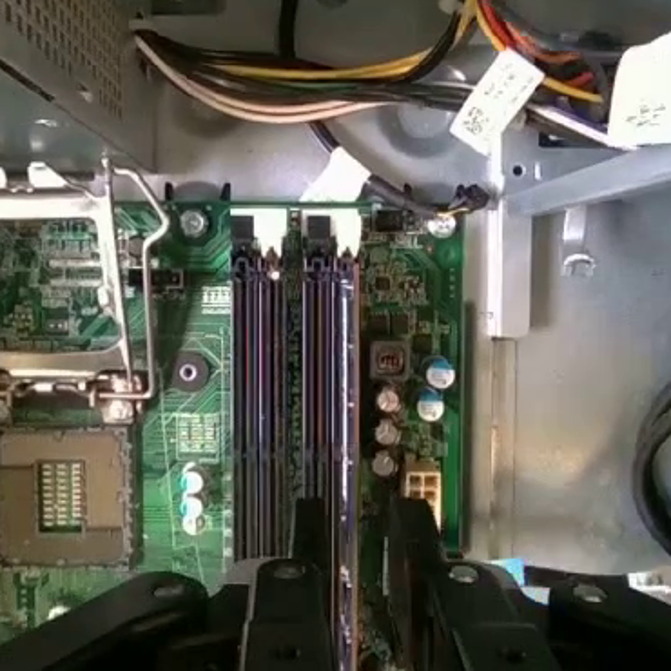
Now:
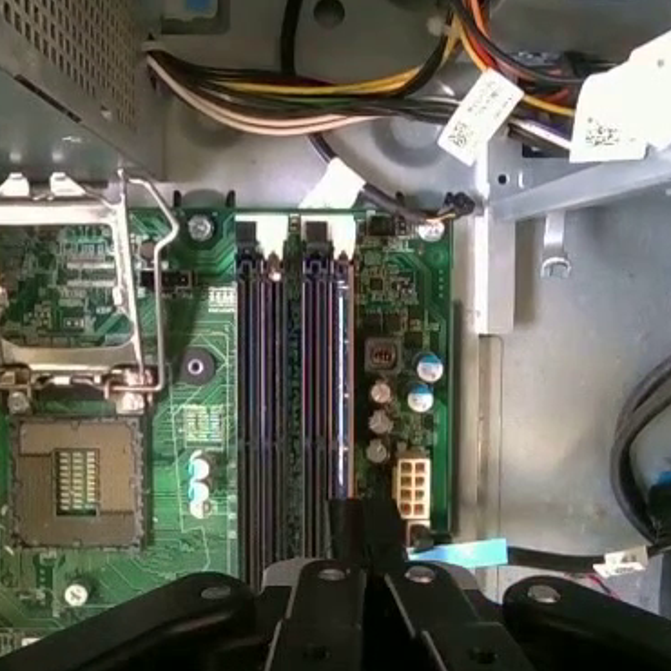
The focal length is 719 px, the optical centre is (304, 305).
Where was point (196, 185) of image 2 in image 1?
[189, 178]
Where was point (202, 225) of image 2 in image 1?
[195, 220]
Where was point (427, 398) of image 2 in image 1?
[437, 405]
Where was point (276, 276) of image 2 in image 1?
[275, 275]
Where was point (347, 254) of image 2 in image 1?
[351, 251]
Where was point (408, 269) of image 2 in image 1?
[417, 267]
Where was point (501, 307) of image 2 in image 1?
[516, 308]
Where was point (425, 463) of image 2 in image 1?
[435, 476]
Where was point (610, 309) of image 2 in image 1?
[632, 310]
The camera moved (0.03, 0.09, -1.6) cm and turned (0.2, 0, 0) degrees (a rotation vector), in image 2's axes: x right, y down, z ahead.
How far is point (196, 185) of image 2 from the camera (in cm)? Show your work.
In image 1: (189, 178)
Lens distortion: small
Corrected for the turn = (189, 178) rotated by (-0.2, 0, 0) degrees = (189, 181)
Shift in x = 189 - 196 = -7 px, too small to triangulate
Depth by eye ~ 23.2 cm
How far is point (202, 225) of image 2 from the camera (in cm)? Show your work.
In image 1: (195, 220)
Lens distortion: small
Corrected for the turn = (195, 220) rotated by (-0.2, 0, 0) degrees = (195, 223)
Shift in x = 195 - 202 = -7 px, too small to triangulate
Depth by eye ~ 22.1 cm
